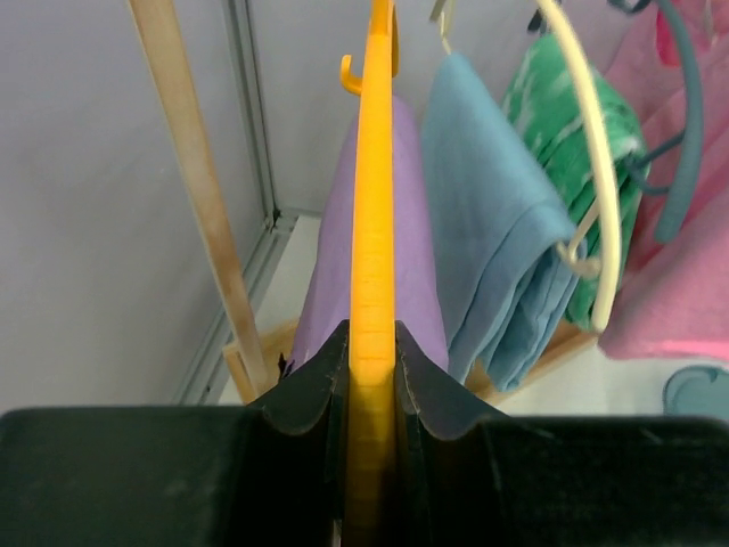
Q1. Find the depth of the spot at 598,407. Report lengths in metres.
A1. 0.639 m

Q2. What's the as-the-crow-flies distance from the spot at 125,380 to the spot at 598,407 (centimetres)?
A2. 63.4 cm

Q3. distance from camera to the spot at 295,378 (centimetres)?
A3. 9.5 cm

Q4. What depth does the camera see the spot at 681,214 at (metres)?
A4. 0.279 m

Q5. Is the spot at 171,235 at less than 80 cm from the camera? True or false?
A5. true

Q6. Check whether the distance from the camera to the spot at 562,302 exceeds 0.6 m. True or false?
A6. false

